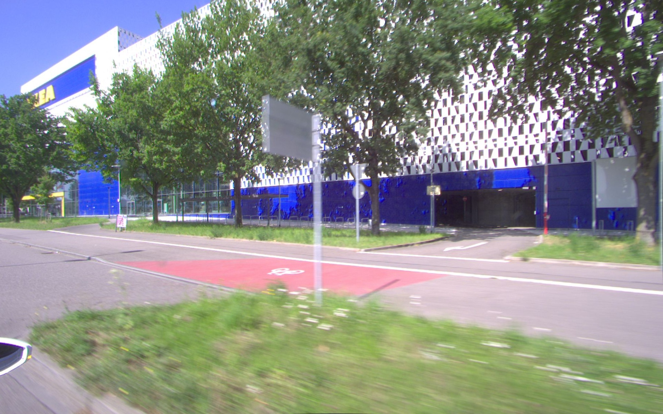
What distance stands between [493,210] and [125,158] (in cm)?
3521

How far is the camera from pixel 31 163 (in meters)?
43.2

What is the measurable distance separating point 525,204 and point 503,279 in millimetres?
30925

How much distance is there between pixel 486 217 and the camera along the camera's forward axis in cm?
3541

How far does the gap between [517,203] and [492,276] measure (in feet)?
96.5

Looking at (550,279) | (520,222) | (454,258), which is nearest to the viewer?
(550,279)

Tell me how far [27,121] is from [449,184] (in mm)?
46414

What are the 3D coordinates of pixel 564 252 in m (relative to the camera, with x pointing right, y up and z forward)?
(6.96, -1.12, 10.15)

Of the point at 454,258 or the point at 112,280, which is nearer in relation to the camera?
the point at 112,280

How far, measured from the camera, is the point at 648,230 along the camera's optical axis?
518 inches

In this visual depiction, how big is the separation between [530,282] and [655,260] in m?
5.17

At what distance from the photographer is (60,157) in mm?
43984

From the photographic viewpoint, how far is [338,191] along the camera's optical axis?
35.1 m

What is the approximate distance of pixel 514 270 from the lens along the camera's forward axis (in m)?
8.10

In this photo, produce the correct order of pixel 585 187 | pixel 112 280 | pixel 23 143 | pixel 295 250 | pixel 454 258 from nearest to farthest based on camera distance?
1. pixel 112 280
2. pixel 454 258
3. pixel 295 250
4. pixel 585 187
5. pixel 23 143

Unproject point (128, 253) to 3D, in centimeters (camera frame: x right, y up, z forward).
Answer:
(-742, -143, 1239)

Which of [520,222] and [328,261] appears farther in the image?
[520,222]

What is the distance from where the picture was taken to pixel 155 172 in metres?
30.0

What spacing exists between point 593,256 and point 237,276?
9.76m

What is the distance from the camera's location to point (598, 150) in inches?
1094

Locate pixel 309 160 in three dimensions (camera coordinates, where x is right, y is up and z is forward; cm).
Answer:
(-33, 75, 498)

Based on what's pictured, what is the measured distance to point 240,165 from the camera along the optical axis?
2262 cm

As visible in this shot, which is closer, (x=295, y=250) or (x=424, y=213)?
(x=295, y=250)
